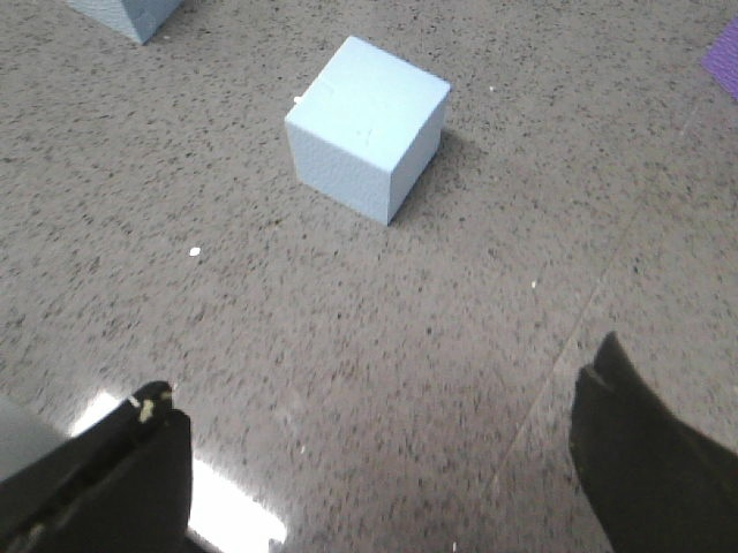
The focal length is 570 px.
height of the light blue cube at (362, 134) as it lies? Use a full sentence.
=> The light blue cube at (362, 134) rises 0.060 m from the tabletop.
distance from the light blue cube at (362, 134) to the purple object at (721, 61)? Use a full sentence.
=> distance from the light blue cube at (362, 134) to the purple object at (721, 61) is roughly 0.238 m
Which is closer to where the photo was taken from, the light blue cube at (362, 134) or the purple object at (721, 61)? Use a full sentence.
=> Of the light blue cube at (362, 134) and the purple object at (721, 61), the camera is closer to the light blue cube.
